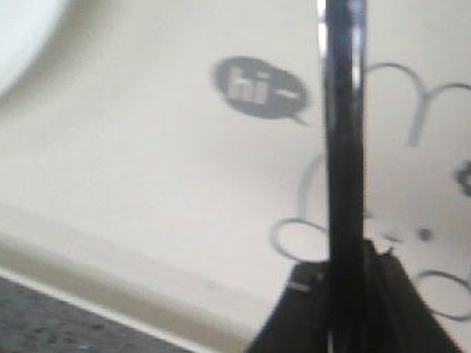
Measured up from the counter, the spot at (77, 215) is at 0.0 inches.
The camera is 8.5 inches above the counter.
